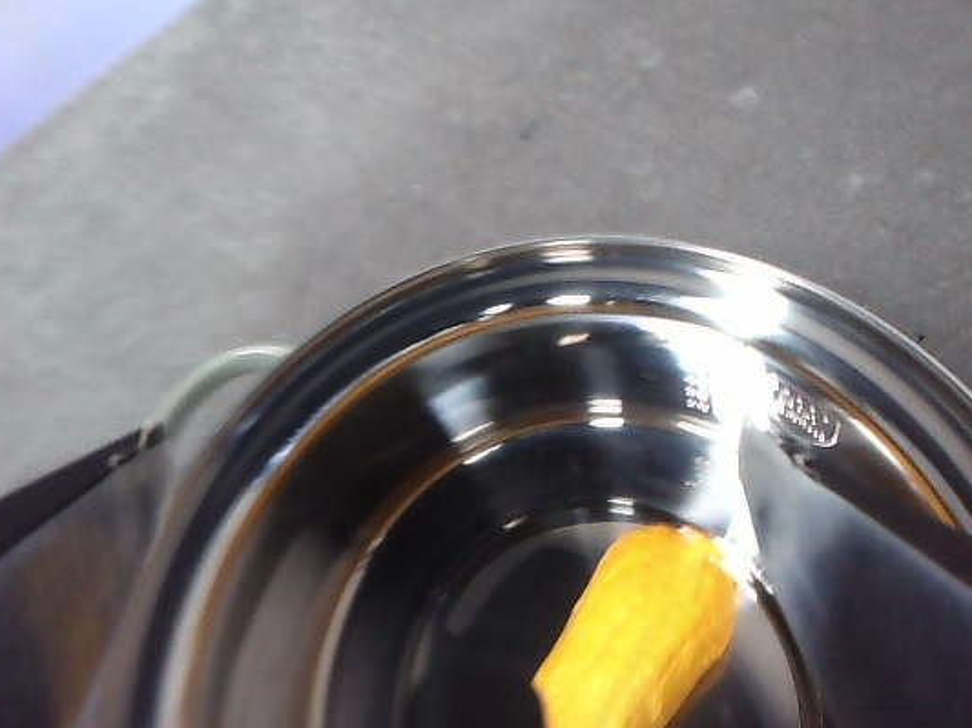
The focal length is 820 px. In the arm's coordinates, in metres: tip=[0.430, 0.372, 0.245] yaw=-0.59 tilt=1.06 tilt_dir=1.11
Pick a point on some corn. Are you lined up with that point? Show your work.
Corn: pixel (651, 623)
Spot straight below the gripper: (560, 662)
Error right in the picture ≈ 0.027 m
Error up in the picture ≈ 0.008 m
Picture right, in the arm's axes = (cos(yaw), sin(yaw)) = (cos(-0.59), sin(-0.59)) = (0.831, -0.556)
Picture up, in the arm's axes = (-sin(yaw), cos(yaw)) = (0.556, 0.831)
Move = error right × picture right + error up × picture up = 0.027 × (0.831, -0.556) + 0.008 × (0.556, 0.831) = (0.027, -0.008) m
New position = tip + move = (0.430, 0.372) + (0.027, -0.008) = (0.457, 0.364) m
Distance to move = √(0.027² + (-0.008)²) = 0.028 m
Lined up (within 0.02 m)? 0.028 ≥ 0.02, so no
